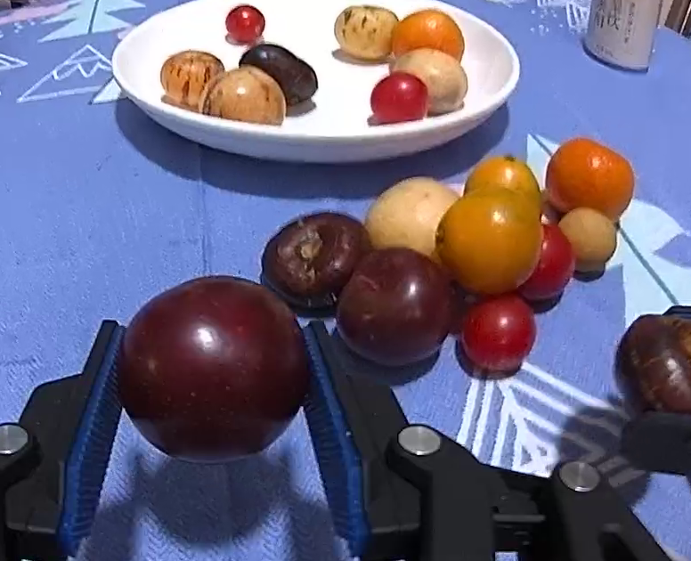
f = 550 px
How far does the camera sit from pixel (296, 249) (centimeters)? 20.6 centimeters
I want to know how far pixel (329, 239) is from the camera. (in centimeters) 20.6 centimeters
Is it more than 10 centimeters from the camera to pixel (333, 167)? yes
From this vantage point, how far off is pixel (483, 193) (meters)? 0.187 meters
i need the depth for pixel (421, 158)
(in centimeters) 28.7 centimeters
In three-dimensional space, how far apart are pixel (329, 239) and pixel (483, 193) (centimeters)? 6.0 centimeters
